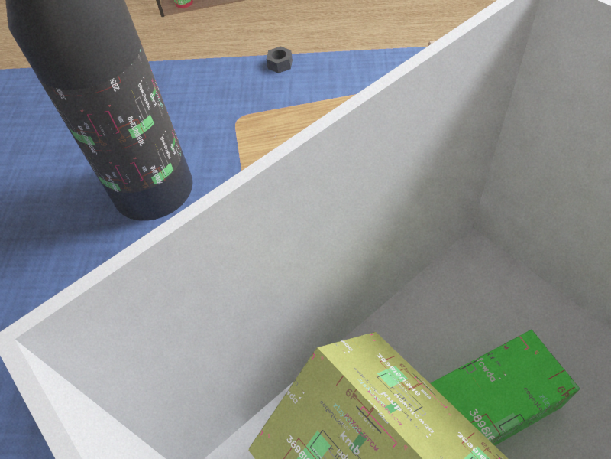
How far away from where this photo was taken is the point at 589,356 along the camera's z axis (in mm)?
378

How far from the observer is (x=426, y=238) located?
0.389 m

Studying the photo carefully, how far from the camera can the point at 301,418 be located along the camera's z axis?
0.293m

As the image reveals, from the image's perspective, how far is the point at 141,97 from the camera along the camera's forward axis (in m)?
0.395

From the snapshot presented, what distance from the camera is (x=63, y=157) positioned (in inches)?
21.31

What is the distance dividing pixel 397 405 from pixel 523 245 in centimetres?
19.2

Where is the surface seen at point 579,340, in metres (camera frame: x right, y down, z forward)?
(0.196, 0.080, 0.385)

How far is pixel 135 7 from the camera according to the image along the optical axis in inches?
82.62

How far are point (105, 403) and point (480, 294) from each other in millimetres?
284

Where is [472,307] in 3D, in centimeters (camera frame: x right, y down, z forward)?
(12.6, 5.9, 40.7)

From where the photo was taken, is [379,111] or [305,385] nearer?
[379,111]

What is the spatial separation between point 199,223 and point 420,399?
0.555 feet

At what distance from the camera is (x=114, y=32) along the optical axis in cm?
35.1

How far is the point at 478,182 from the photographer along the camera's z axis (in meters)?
0.391

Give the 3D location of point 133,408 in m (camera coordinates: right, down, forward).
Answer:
(-0.082, 0.086, 0.257)

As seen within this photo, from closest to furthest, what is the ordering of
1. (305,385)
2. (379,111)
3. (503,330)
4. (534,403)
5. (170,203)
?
(379,111) → (305,385) → (534,403) → (503,330) → (170,203)

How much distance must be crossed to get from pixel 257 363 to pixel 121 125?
0.667ft

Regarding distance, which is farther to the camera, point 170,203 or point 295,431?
point 170,203

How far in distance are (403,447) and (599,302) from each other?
0.210 metres

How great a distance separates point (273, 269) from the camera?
0.266 m

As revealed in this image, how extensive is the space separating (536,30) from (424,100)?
8.7cm

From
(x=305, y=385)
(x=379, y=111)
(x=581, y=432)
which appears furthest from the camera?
(x=581, y=432)

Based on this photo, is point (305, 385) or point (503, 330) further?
point (503, 330)
